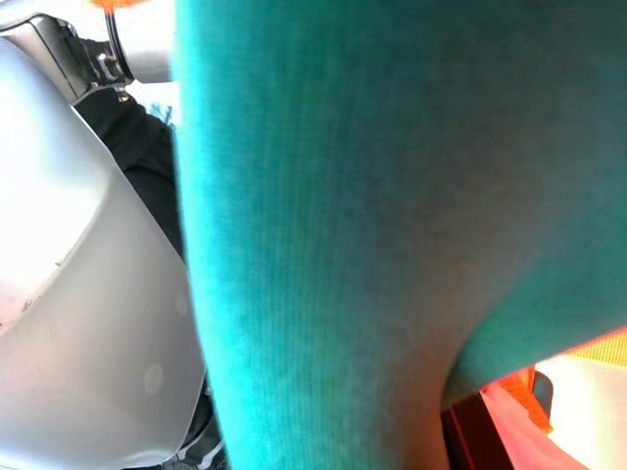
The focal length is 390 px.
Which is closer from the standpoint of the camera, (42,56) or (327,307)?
(327,307)

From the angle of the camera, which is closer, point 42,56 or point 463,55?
point 463,55

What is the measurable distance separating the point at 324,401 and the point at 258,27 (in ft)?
0.159

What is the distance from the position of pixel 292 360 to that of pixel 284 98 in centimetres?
3.4

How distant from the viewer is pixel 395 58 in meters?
0.044

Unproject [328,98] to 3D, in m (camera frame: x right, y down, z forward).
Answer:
(0.002, -0.016, 0.045)

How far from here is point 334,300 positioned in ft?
0.170

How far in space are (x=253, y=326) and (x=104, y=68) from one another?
1.061 feet

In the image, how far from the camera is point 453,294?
5.8 centimetres

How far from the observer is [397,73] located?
44 mm

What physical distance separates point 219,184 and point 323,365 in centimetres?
2.8

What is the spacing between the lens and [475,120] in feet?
0.159

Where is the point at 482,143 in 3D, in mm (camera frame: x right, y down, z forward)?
(23, -12, 50)

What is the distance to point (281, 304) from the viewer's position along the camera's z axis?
0.165 ft

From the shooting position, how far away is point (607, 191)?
0.184 feet

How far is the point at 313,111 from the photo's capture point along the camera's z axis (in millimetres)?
45

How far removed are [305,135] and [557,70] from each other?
0.104 feet

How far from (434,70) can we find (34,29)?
32.0cm

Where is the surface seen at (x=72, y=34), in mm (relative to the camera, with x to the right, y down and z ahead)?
(-176, -149, 284)

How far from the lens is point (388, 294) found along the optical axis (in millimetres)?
54

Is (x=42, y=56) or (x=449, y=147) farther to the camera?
(x=42, y=56)
